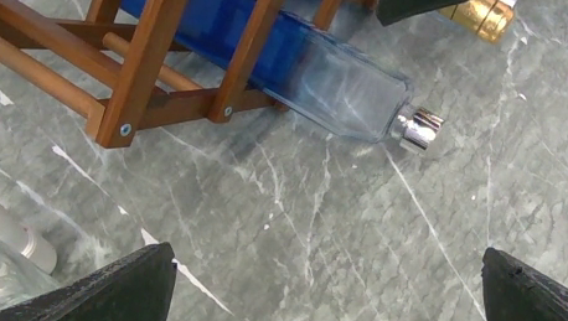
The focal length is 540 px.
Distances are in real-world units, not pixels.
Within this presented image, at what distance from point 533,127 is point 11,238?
0.44 metres

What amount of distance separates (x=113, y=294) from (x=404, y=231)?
35.0 cm

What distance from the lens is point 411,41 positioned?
0.54 m

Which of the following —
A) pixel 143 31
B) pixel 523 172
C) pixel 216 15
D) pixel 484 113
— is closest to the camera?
pixel 143 31

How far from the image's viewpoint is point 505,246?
0.43 metres

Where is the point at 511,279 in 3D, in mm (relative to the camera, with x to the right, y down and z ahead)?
(52, 27, 116)

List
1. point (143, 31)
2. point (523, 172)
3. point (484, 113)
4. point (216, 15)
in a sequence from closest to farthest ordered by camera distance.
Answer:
point (143, 31)
point (216, 15)
point (523, 172)
point (484, 113)

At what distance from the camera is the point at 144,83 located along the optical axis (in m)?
0.30

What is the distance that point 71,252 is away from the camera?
43.3 cm

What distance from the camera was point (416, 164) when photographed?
0.47 meters

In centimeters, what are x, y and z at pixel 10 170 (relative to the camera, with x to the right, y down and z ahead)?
(-22.4, 0.9, 47.1)

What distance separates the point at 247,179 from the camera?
0.46 metres

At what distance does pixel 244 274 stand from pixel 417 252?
14.0 cm

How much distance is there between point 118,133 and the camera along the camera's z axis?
30.1cm

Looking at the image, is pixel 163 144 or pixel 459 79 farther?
pixel 459 79

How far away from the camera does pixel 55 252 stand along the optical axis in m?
0.42

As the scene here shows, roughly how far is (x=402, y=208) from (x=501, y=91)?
16.9 centimetres

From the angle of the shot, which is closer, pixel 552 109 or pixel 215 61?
pixel 215 61

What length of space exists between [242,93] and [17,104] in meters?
0.22

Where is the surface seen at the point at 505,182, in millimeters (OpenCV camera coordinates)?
(198, 20, 458)

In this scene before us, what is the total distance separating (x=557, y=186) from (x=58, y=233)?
0.42m

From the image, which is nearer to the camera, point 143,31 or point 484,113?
point 143,31

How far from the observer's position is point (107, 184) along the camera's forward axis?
0.46 metres
